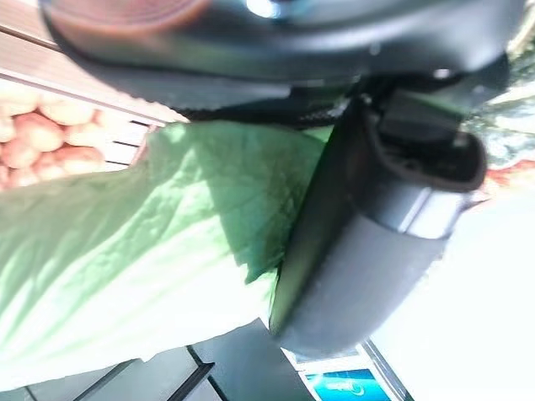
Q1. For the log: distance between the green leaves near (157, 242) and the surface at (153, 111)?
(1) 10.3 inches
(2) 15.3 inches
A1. 2

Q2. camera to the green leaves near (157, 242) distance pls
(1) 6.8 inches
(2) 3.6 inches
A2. 2

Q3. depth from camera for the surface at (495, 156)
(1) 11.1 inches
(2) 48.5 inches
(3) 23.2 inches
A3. 1

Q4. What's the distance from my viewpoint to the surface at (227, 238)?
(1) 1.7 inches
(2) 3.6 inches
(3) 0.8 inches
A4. 2

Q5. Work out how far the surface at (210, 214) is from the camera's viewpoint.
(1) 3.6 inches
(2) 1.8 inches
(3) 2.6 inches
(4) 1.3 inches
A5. 1

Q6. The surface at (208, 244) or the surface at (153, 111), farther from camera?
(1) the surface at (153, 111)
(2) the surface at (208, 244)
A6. 1

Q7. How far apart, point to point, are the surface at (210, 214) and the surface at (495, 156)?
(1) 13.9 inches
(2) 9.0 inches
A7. 1

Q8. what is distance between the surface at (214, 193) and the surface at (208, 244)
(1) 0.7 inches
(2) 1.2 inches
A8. 1

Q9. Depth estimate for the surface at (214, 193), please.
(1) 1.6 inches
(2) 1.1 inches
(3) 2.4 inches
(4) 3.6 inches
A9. 4

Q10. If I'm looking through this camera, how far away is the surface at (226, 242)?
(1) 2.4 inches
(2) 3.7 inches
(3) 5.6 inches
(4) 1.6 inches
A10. 2

